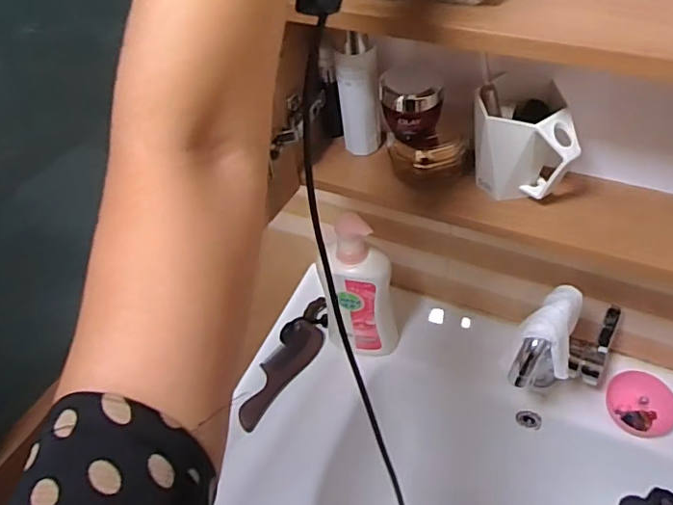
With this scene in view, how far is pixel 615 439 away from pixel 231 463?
53.4 cm

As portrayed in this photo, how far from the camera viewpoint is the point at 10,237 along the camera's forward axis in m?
0.594

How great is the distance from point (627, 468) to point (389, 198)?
51.4 cm

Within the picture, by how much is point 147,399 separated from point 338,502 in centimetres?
59.4

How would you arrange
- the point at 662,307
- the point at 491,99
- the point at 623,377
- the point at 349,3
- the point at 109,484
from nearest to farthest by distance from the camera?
the point at 109,484, the point at 349,3, the point at 491,99, the point at 662,307, the point at 623,377

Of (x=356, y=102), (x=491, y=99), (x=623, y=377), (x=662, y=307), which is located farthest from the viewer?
(x=623, y=377)

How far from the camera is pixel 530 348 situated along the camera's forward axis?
0.597 m

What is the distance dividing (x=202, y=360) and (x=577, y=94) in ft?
1.513

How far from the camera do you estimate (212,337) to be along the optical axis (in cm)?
22.8

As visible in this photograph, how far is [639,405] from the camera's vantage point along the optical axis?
2.451ft

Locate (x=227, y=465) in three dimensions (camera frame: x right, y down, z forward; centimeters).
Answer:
(-14.9, 29.3, 75.1)

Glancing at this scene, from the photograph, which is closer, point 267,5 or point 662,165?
point 267,5

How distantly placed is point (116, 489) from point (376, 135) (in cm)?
48.5

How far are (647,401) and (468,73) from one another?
54.1 cm

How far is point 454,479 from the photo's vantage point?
825mm

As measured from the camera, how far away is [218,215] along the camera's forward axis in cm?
24.3

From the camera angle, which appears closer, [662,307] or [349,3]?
[349,3]

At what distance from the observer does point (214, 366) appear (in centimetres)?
22.8

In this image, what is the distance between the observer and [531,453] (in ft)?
2.616

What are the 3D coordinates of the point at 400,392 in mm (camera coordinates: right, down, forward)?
(98, 215, 832)

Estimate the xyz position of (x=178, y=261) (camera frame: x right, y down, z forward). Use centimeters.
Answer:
(-6.4, 0.4, 22.3)

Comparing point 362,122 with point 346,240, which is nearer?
point 362,122

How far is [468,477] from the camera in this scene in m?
0.824
